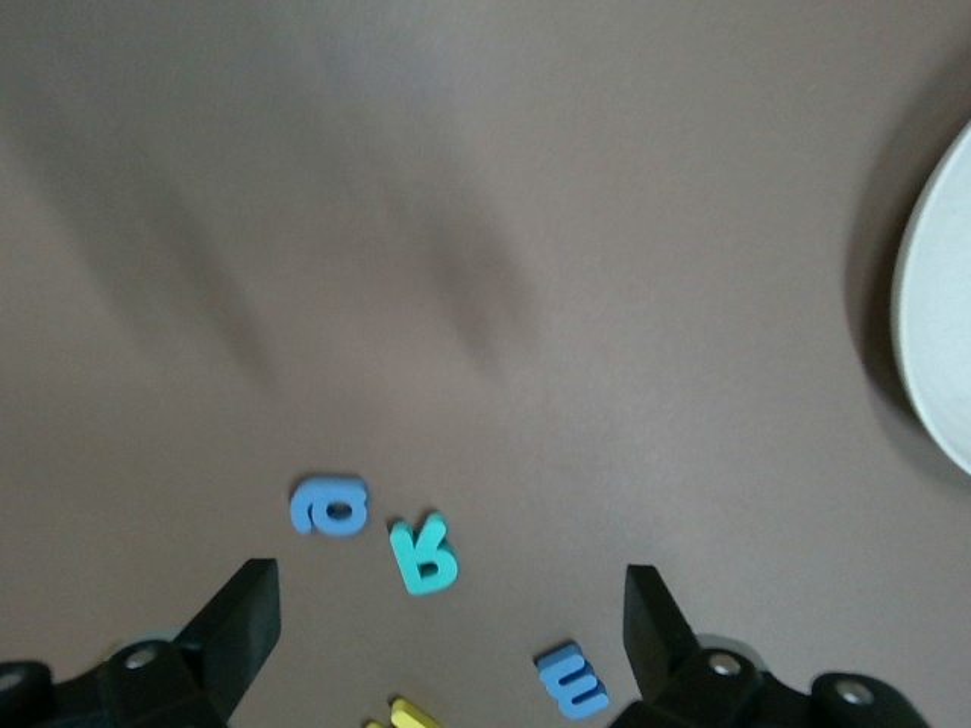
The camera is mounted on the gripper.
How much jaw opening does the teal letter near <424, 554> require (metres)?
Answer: About 0.025 m.
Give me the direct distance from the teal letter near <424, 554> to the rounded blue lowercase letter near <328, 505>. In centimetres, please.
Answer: Close to 4.8 cm.
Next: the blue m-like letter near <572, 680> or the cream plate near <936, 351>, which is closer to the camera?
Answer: The cream plate is closest.
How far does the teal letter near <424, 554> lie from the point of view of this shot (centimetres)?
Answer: Depth: 26.5 cm.
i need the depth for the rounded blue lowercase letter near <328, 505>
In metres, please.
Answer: The rounded blue lowercase letter near <328, 505> sits about 0.260 m away.
